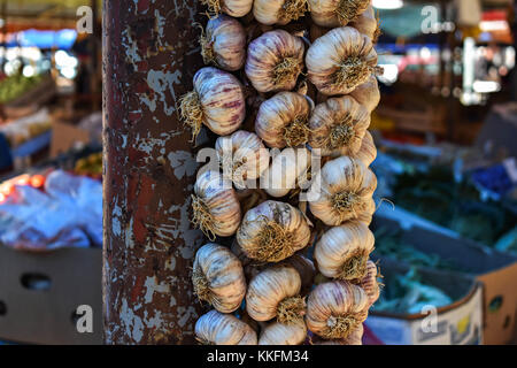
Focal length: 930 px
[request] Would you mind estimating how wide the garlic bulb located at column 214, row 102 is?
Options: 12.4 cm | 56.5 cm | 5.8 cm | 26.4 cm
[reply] 5.8 cm
